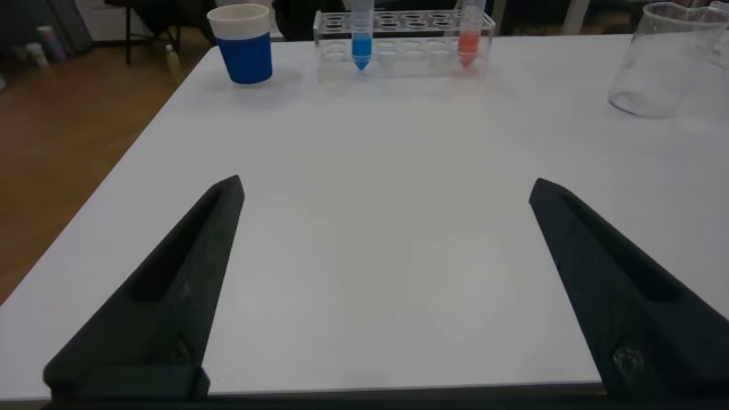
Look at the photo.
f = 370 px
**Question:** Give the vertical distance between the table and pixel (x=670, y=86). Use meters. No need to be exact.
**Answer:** 0.04

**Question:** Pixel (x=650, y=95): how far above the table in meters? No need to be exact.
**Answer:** 0.03

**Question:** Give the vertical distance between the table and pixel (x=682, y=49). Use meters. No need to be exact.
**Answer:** 0.08

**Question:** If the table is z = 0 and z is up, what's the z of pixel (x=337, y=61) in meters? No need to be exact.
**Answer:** 0.02

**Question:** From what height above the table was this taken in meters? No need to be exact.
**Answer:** 0.22

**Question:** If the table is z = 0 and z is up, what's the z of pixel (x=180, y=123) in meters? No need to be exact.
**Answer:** 0.00

